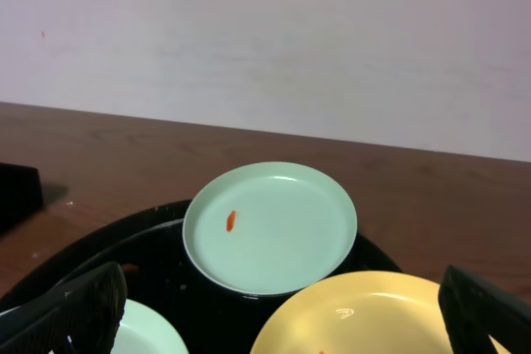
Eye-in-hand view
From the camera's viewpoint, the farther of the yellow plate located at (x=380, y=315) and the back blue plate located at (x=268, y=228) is the back blue plate.
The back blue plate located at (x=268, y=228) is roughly 7.2 in across.
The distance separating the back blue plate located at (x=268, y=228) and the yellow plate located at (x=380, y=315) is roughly 5.7 in.
